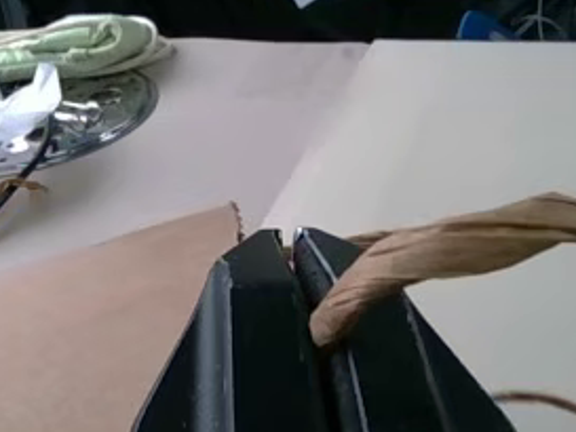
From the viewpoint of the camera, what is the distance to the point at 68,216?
480 millimetres

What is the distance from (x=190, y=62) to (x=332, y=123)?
179mm

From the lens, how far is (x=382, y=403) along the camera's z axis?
0.065 meters

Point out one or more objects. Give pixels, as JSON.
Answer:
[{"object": "twisted tan cord handle", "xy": [558, 226]}]

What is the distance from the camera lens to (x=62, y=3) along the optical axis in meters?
0.811

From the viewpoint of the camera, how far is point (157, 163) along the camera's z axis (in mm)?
524

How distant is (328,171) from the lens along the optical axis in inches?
19.36

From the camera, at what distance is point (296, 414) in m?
0.063

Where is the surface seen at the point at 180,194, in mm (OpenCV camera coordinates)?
(-63, -11, 483)

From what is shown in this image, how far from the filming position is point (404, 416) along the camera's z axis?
0.213ft

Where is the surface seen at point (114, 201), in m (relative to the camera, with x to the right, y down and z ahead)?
(-0.103, -0.008, 0.488)

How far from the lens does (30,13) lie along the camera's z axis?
80.6 centimetres
